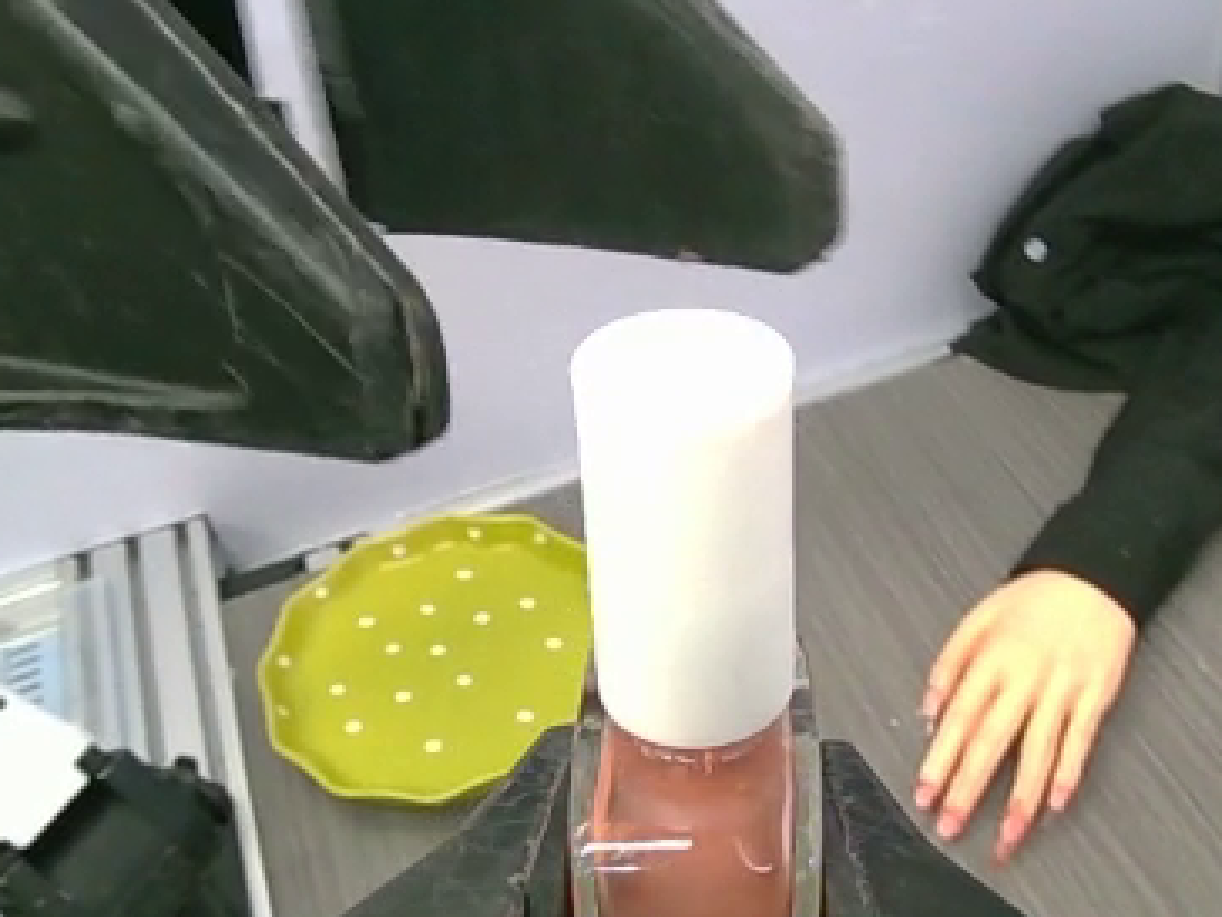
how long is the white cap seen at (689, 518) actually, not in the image approximately 3.4 centimeters
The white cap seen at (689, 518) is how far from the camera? approximately 9.3 centimeters
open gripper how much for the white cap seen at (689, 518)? approximately 1.5 centimeters
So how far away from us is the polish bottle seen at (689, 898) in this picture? approximately 10.5 centimeters
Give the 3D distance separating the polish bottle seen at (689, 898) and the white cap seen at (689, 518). approximately 3.1 centimeters
